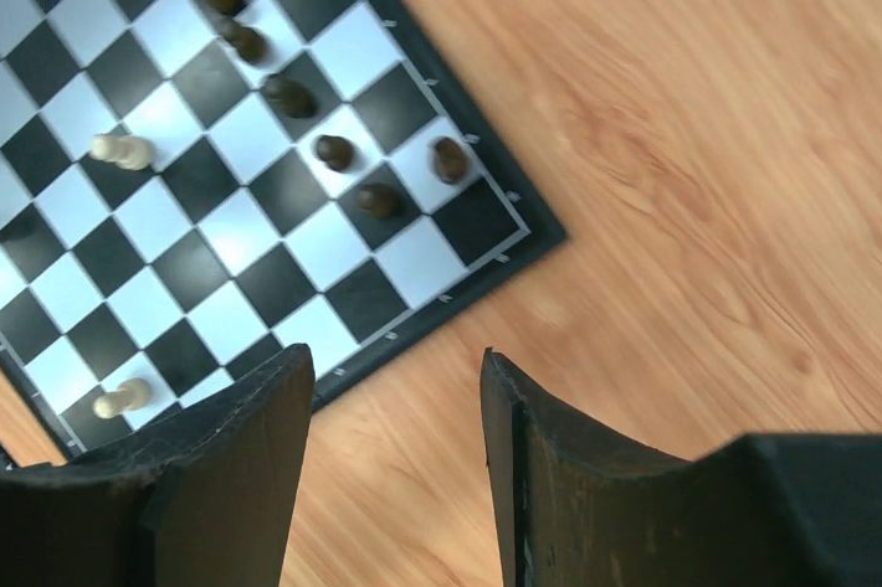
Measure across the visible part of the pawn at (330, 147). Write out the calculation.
True size ≈ 1.9 cm
Edge pixels: (318, 136), (349, 163)
Apparent size = √((349 − 318)² + (163 − 136)²) = 41 px
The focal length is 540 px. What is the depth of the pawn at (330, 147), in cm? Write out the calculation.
Depth = focal length × true size / apparent size = 540 × 1.9 / 41 = 25.0 cm
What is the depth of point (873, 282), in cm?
23.7
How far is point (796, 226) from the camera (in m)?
0.24
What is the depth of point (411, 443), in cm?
27.6
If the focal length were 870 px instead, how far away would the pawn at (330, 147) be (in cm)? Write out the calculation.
Depth = focal length × true size / apparent size = 870 × 1.9 / 41 = 40.3 cm
